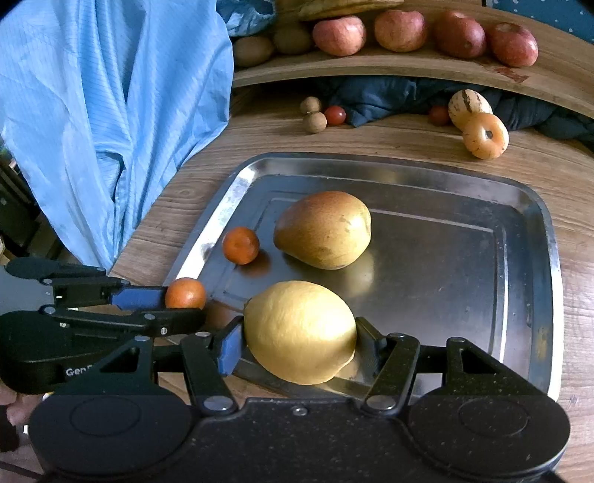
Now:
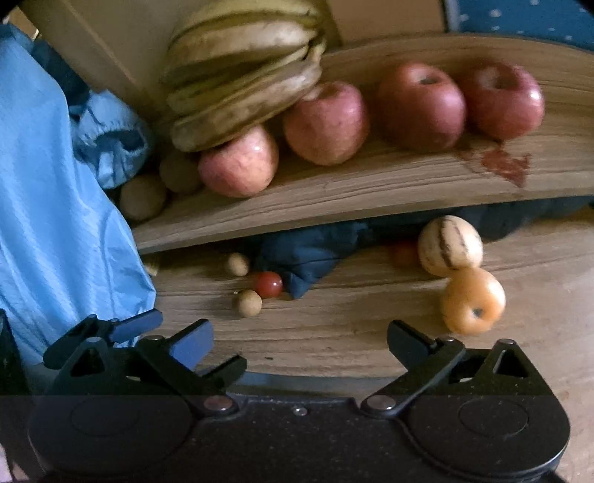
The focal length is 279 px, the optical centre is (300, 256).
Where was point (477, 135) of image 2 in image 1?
[494, 60]
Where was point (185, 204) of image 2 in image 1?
[285, 60]
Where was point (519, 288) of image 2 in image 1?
[523, 156]
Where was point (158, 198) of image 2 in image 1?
[267, 52]
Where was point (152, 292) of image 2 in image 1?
[224, 123]
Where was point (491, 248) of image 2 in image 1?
hidden
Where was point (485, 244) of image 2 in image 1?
hidden
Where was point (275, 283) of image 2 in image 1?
[341, 114]
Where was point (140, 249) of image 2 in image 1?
[236, 81]
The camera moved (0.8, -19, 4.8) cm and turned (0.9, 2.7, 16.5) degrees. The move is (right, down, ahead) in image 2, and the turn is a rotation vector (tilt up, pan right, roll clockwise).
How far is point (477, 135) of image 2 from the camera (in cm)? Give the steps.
Same point in image 1: (494, 60)
Lens distortion: too large to triangulate
Depth by eye ~ 17.2 cm
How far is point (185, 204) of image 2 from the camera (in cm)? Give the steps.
Same point in image 1: (285, 60)
Lens distortion: too large to triangulate
Depth by eye ~ 26.2 cm
